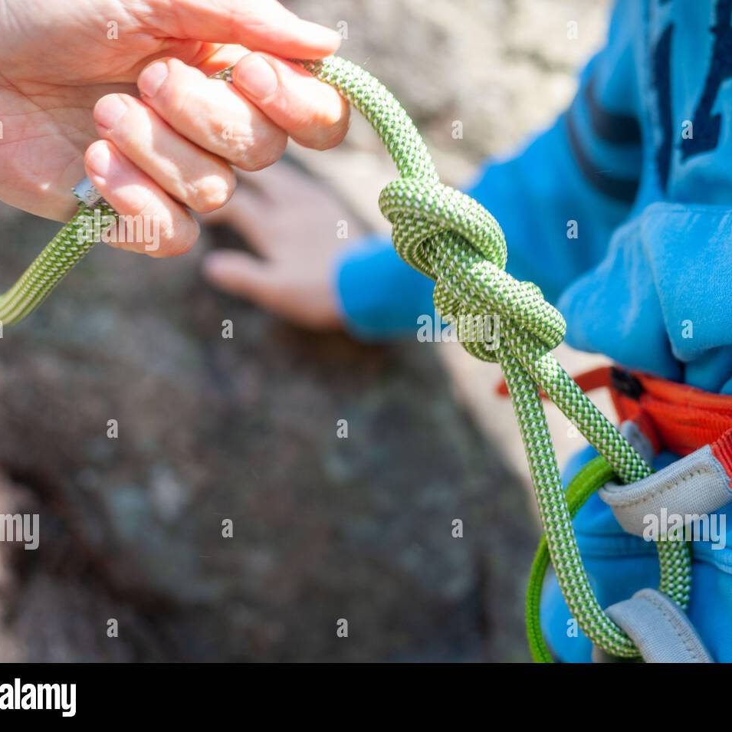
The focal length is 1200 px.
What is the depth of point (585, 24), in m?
0.89
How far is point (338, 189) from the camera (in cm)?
80.9
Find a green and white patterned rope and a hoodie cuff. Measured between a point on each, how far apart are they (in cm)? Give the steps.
Green and white patterned rope: at (519, 352), depth ≈ 45.1 cm
Hoodie cuff: at (379, 292), depth ≈ 71.4 cm
Gap across the image ≈ 7.9 cm
Depth gap = 71.4 - 45.1 = 26.3 cm
Straight-line distance = sqrt(gap across the image^2 + depth gap^2) = sqrt(7.9^2 + 26.3^2) = 27.5 cm
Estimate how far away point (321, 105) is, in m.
0.46
